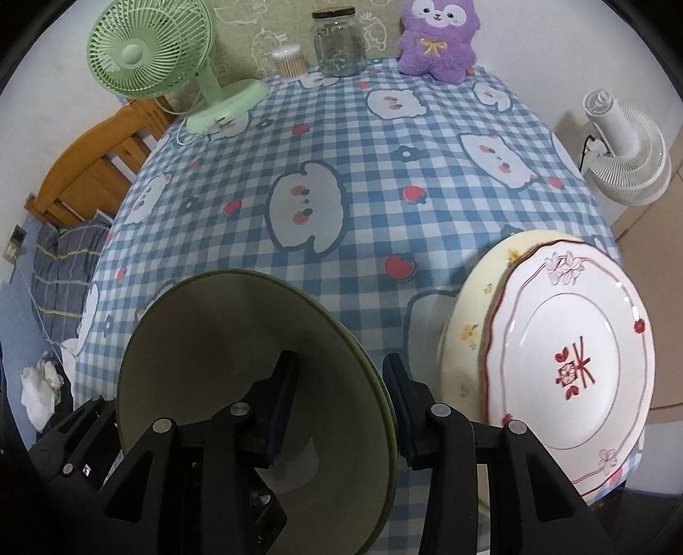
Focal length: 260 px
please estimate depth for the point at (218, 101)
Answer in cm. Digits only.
34.2
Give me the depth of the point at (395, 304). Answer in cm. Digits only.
19.0
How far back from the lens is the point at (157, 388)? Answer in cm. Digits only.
10.1
